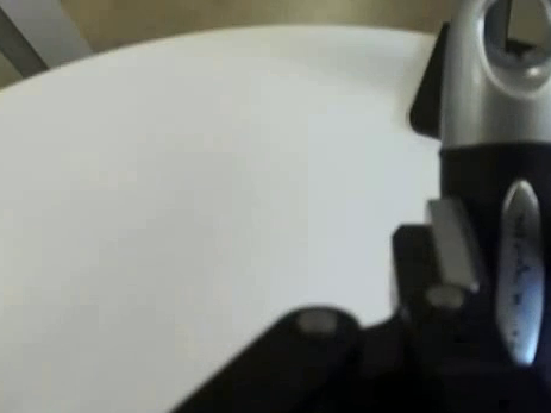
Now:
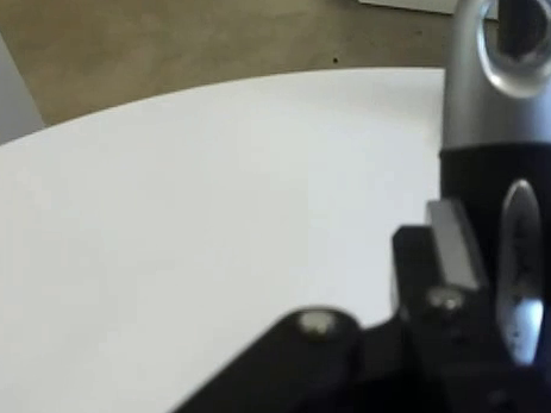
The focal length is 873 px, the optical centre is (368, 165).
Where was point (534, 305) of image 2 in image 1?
moved
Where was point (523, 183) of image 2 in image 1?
moved
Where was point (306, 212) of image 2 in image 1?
[281, 188]
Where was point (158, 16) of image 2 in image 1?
out of view
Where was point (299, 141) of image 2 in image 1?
[277, 107]
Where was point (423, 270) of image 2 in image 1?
on the gripper
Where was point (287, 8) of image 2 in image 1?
out of view
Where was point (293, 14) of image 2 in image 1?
out of view
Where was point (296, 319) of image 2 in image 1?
on the gripper
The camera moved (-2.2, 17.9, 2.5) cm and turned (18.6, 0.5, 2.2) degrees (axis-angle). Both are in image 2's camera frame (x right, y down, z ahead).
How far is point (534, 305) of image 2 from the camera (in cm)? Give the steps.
Same point in image 1: it moved, so can't triangulate
Depth by eye: about 16.2 cm
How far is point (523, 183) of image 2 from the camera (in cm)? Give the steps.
Same point in image 1: it moved, so can't triangulate
Depth by eye: about 16.1 cm
